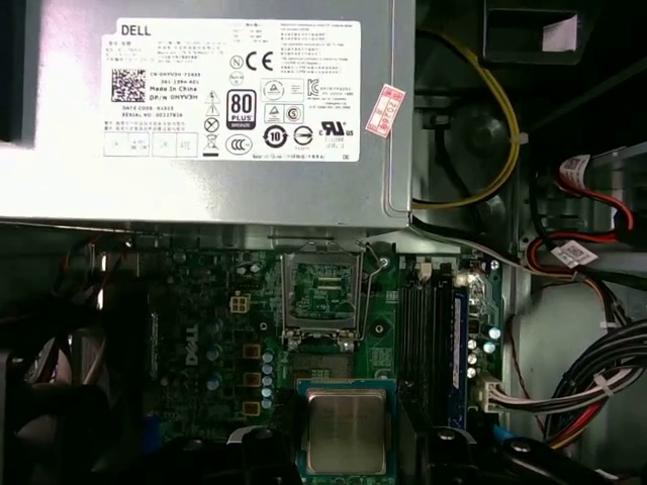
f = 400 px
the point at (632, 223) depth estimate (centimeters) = 18
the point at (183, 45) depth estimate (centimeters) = 12
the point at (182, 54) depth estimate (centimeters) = 12
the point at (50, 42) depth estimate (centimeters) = 12
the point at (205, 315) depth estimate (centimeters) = 26
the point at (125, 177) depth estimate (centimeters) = 12
